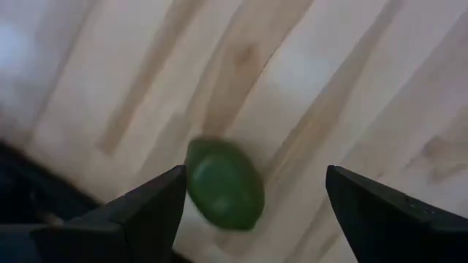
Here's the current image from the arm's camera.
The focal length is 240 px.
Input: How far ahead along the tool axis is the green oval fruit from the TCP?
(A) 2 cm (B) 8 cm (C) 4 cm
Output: (C) 4 cm
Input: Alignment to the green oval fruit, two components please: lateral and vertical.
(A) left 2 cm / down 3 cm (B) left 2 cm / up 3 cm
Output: (A) left 2 cm / down 3 cm
